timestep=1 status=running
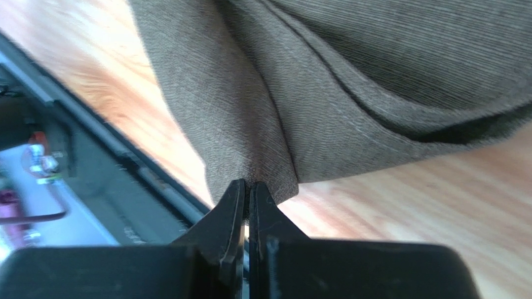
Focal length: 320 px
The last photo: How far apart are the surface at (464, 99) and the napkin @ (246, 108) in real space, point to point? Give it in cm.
8.4 cm.
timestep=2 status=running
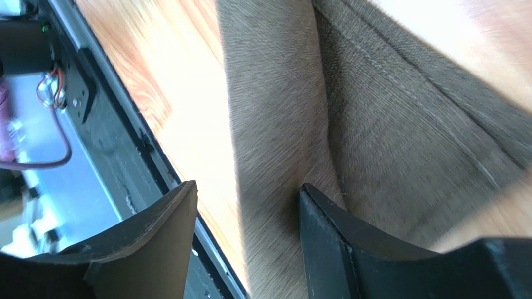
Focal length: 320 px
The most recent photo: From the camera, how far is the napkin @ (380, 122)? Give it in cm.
15.0 cm.
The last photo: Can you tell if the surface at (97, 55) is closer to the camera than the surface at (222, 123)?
Nope.
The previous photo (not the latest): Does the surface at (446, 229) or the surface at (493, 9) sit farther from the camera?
The surface at (446, 229).
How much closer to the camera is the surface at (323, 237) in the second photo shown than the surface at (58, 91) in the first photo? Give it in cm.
24.3 cm.
